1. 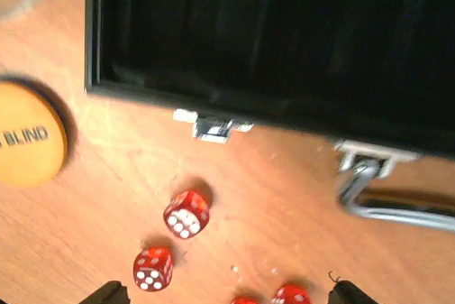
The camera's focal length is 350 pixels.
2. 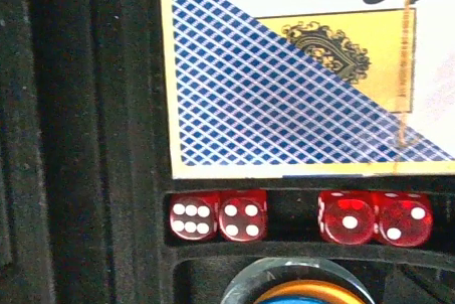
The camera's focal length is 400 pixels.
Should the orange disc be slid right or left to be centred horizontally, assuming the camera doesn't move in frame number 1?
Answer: right
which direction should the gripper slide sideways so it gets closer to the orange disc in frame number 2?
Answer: right
